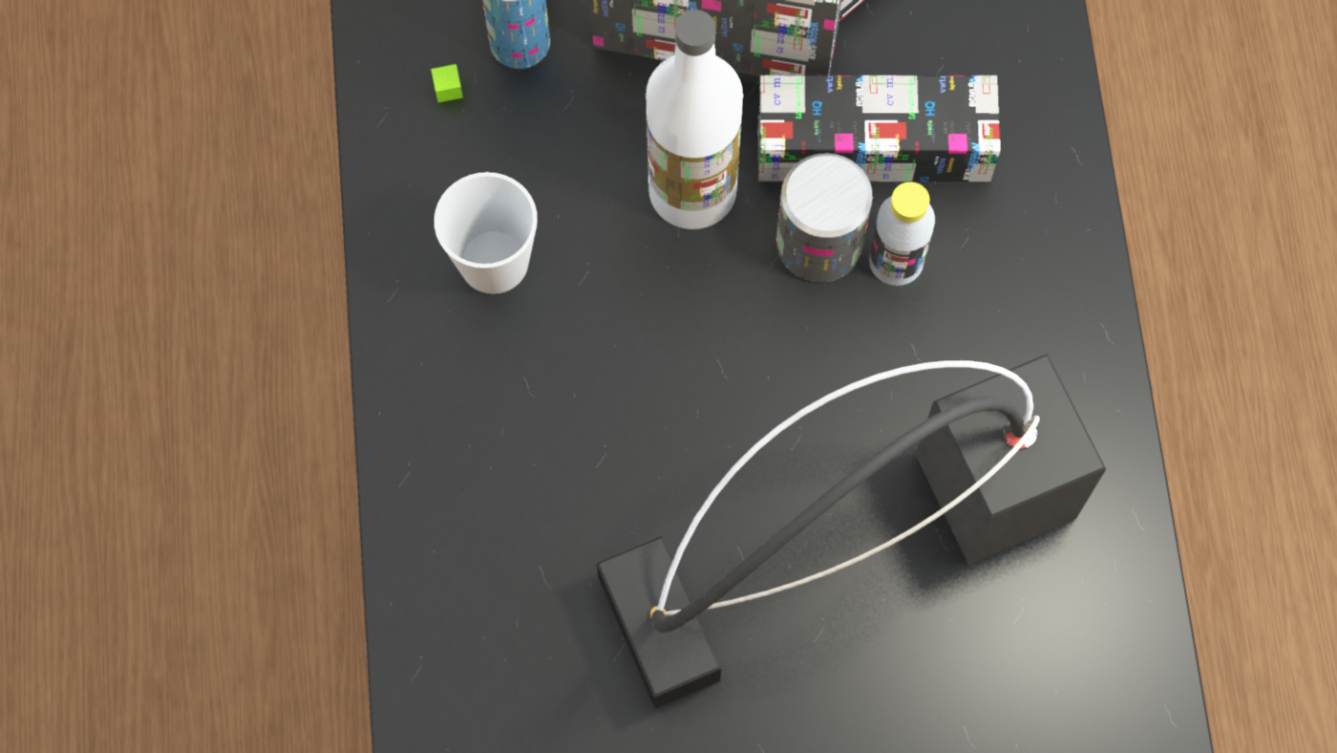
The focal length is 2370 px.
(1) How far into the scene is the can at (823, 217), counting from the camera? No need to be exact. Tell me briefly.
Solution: Roughly 6 ft from the viewpoint.
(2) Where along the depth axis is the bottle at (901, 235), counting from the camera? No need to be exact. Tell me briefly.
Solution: Approximately 6 ft.
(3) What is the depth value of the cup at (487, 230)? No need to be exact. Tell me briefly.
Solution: Maybe 7 ft.
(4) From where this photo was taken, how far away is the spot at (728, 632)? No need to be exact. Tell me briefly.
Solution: It's about 6 ft away.
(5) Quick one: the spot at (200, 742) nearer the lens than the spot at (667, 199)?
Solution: No
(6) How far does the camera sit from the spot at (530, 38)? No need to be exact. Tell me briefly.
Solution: 7 ft from the camera.
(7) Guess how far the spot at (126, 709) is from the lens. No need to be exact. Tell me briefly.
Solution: I'd estimate 8 ft.
